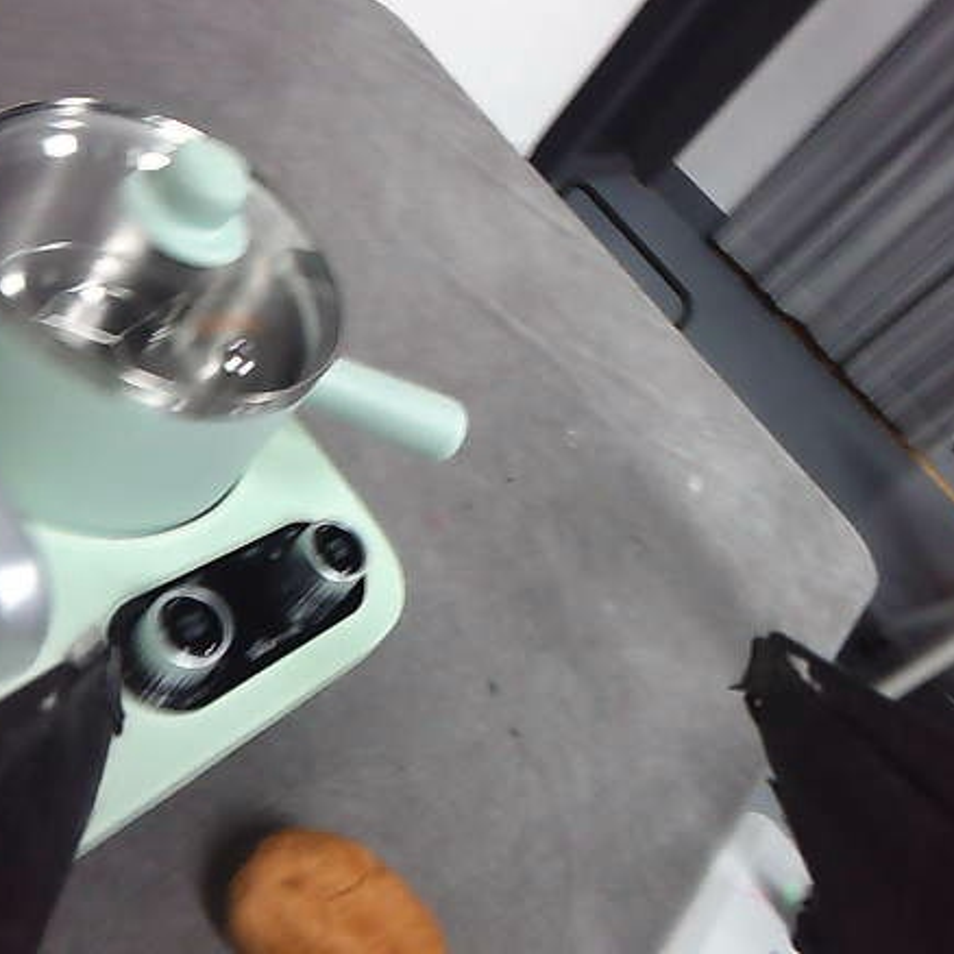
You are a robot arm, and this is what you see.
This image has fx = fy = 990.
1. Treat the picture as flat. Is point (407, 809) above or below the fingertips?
below
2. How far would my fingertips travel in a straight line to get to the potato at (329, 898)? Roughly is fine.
31 cm
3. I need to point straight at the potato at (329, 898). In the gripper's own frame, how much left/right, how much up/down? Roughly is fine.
4 cm left / 24 cm down
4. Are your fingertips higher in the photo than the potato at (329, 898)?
yes
